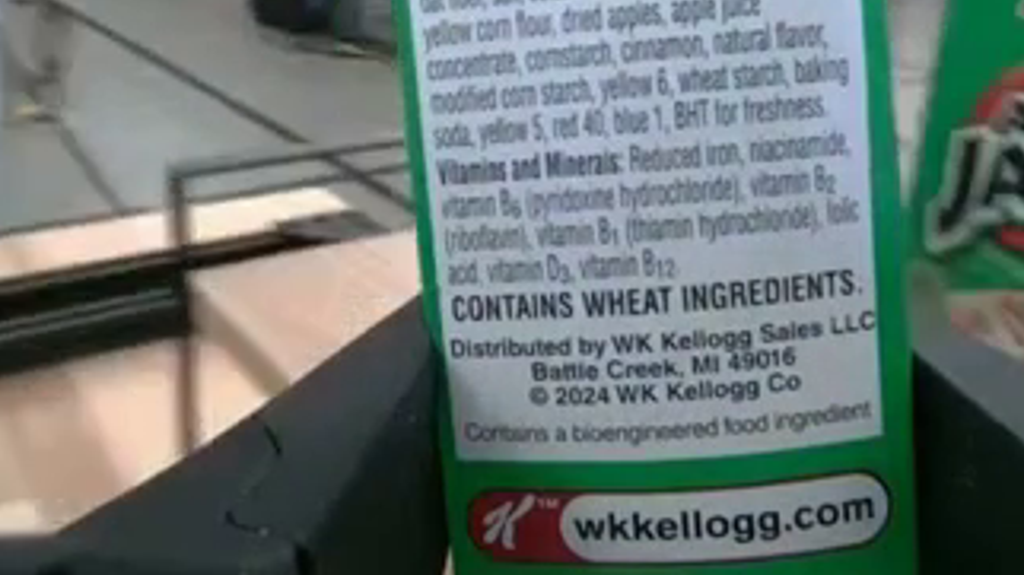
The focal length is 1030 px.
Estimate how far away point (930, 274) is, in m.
0.239
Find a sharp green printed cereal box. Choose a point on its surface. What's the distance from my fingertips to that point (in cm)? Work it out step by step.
Where the fingertips would meet: at (654, 337), depth ≈ 10.9 cm
Sharp green printed cereal box: at (672, 223), depth ≈ 8.5 cm
Forward = object depth − fingertip depth = 8.5 − 10.9 = -2.4 cm
Right of the fingertips ≈ -0.1 cm
Down from the fingertips ≈ -1.3 cm
Distance = √(forward² + right² + down²) = √((-2.4)² + (-0.1)² + (-1.3)²) = 2.7 cm
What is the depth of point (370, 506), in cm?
7.3
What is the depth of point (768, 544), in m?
0.088
